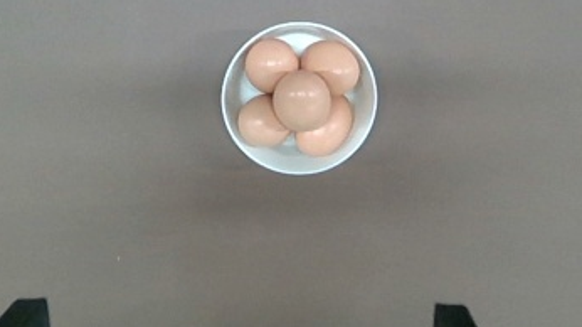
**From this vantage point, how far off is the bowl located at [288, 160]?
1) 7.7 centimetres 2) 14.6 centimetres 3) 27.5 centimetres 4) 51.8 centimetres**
4

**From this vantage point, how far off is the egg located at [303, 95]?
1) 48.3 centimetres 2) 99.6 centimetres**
1

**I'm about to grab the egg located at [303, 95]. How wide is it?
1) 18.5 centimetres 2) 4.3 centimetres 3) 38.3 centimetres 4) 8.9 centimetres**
2

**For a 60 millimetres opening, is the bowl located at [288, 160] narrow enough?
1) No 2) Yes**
1

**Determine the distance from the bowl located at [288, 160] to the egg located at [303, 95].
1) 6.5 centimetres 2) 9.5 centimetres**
1

